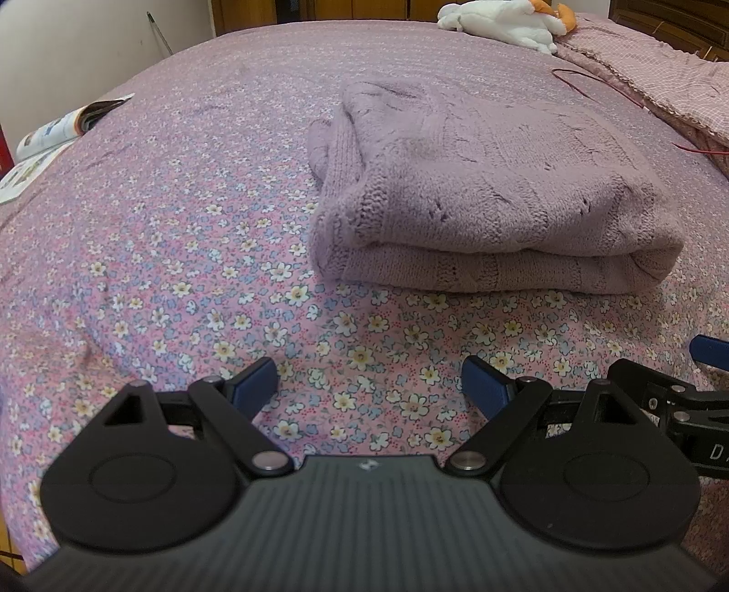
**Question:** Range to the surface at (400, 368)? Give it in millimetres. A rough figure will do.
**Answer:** About 145 millimeters

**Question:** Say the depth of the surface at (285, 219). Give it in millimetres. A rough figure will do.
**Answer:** About 198 millimeters

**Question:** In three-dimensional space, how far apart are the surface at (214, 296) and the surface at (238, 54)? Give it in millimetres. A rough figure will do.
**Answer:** About 731 millimeters

